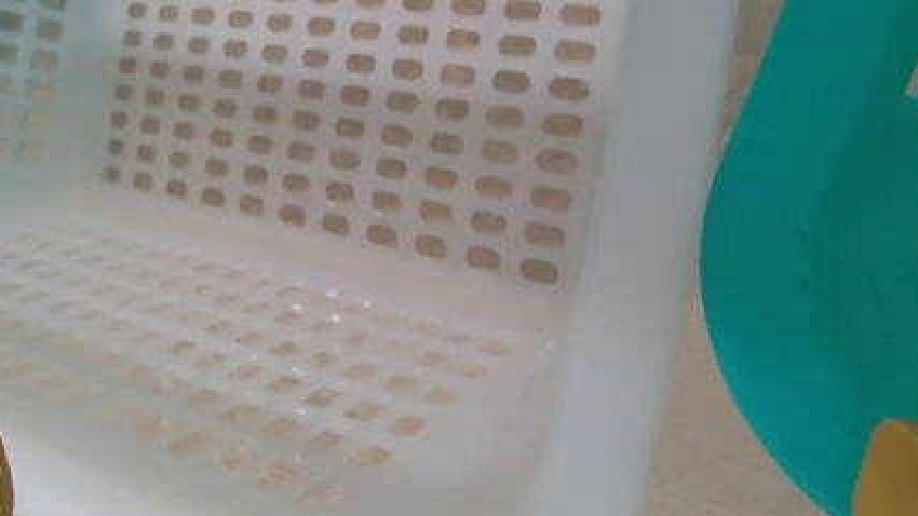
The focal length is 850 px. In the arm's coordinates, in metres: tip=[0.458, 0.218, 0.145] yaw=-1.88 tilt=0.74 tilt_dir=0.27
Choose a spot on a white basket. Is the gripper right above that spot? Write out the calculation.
White basket: at (236, 14)
Spot straight below the gripper: (669, 350)
Offset right in the picture ≈ -0.131 m
Offset up in the picture ≈ 0.100 m
Picture right, in the arm's axes = (cos(yaw), sin(yaw)) = (cos(-1.88), sin(-1.88)) = (-0.304, -0.953)
Picture up, in the arm's axes = (-sin(yaw), cos(yaw)) = (0.953, -0.304)
Move = offset right × picture right + offset up × picture up = -0.131 × (-0.304, -0.953) + 0.100 × (0.953, -0.304) = (0.135, 0.094) m
Goal = tip + move = (0.458, 0.218) + (0.135, 0.094) = (0.593, 0.312) m
Length of the move = √(0.135² + 0.094²) = 0.165 m
Lined up (within 0.02 m)? 0.165 ≥ 0.02, so no
